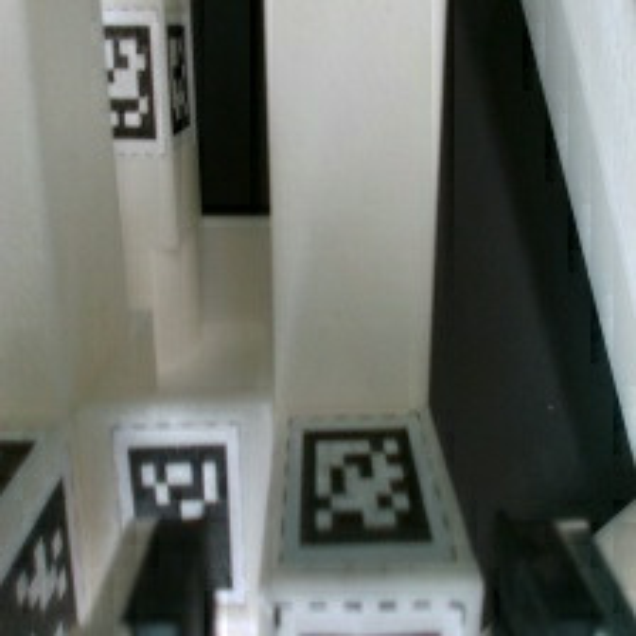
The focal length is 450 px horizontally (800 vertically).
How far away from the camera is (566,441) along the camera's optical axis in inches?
8.15

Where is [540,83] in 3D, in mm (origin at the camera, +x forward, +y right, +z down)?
(176, 85, -50)

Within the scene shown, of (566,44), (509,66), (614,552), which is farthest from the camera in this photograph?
(614,552)

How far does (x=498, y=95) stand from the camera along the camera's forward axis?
17.7 centimetres

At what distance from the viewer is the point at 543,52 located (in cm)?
16.8

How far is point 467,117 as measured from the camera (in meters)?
0.179

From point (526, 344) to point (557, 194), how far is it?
0.126ft

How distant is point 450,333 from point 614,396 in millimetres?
76

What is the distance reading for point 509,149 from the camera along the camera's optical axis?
181 mm

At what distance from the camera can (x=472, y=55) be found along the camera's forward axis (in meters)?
0.174

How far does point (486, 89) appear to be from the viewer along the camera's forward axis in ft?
0.579

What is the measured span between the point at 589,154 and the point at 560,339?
0.052 m

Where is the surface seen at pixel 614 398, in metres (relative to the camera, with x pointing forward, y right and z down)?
(0.202, 0.131, 0.022)

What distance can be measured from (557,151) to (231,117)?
0.429 ft

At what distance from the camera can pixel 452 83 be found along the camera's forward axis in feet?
0.578

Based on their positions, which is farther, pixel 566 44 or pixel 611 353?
pixel 611 353

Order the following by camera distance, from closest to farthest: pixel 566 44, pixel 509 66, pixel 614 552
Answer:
pixel 566 44 < pixel 509 66 < pixel 614 552

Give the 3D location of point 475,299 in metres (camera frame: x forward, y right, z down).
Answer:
(0.194, 0.066, -0.003)

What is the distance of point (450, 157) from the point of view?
0.596 feet

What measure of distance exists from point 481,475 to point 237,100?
145 mm

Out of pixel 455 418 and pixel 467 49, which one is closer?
pixel 467 49

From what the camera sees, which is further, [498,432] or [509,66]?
[498,432]
